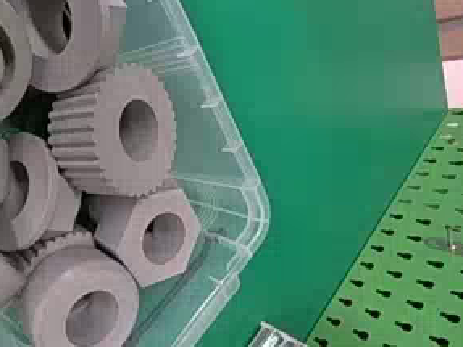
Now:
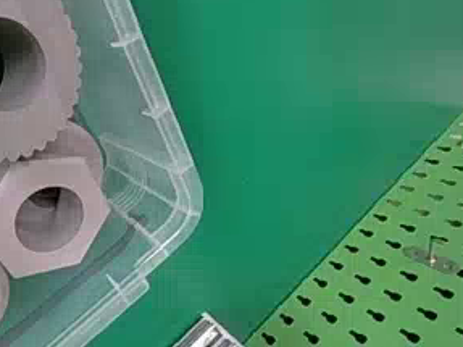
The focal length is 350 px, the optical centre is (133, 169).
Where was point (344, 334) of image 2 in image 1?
[390, 326]
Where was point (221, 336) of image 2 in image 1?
[283, 339]
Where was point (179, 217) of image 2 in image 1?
[253, 225]
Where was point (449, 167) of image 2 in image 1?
[446, 163]
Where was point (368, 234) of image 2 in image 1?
[389, 233]
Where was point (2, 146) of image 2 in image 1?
[141, 184]
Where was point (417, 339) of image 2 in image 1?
[457, 320]
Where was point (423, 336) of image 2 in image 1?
[462, 316]
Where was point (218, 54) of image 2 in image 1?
[243, 97]
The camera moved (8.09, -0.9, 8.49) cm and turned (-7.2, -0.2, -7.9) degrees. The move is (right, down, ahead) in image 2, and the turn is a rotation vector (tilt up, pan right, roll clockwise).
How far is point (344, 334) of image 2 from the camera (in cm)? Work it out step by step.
Match in image 1: (390, 326)
Lens distortion: small
With the camera's turn undone = (390, 326) rotated by (7.2, 0.2, 7.9) degrees = (359, 308)
Parallax in y = 308 − 334 = -26 px
Pixels from centre = 308 − 169 = 139 px
Depth = (focal length × move down − pixels from centre × move ahead) / parallax = (350 × (-0.9) − 139 × 8.49) / (-26) = (-315 − 1180.11) / (-26) = -1495.11 / (-26) = 57.5 cm
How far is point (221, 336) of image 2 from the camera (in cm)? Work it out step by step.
Match in image 1: (283, 339)
Lens distortion: small
With the camera's turn undone = (283, 339) rotated by (7.2, 0.2, 7.9) degrees = (256, 305)
Parallax in x = 256 − 221 = 35 px
Pixels from centre = 256 − 133 = 123 px
Depth = (focal length × move right − pixels from centre × move ahead) / parallax = (350 × 8.09 − 123 × 8.49) / 35 = (2831.5 − 1044.27) / 35 = 1787.23 / 35 = 51.1 cm
